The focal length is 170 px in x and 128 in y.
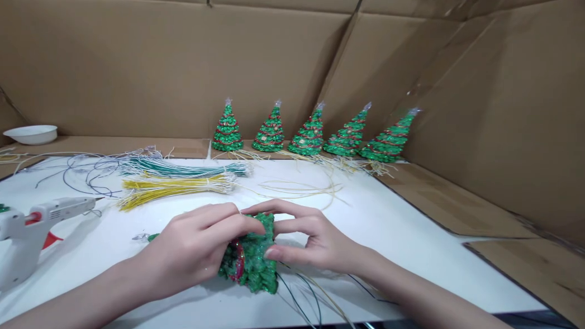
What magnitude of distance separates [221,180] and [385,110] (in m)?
0.685

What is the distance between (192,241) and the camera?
0.110 m

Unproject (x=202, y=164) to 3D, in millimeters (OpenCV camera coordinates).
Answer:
(-229, 2, 413)

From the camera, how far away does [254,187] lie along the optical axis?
0.383 metres

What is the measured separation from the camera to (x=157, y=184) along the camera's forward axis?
0.269 m

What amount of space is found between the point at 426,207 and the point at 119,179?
0.645 metres

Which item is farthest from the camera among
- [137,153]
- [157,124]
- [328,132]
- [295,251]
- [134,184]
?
[328,132]

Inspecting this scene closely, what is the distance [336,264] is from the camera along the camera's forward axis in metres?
0.189

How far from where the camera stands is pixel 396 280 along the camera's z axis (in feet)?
0.718

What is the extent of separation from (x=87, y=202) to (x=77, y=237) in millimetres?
66

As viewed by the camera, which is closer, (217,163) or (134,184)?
(134,184)

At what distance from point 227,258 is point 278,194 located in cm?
22.3

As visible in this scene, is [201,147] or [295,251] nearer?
[295,251]

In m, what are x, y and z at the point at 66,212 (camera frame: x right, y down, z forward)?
(-0.291, 0.088, 0.148)

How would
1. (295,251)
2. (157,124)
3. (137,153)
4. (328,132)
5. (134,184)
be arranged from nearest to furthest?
1. (295,251)
2. (134,184)
3. (137,153)
4. (157,124)
5. (328,132)

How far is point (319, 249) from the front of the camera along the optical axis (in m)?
0.189

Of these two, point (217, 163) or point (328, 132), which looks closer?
point (217, 163)

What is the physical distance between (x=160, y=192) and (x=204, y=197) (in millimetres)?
86

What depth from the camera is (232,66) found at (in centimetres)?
48.7

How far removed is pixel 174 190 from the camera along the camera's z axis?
0.282 metres

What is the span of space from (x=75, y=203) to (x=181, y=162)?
25.2cm

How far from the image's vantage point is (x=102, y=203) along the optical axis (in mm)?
222

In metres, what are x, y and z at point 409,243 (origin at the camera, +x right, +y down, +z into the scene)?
(0.166, 0.162, 0.349)
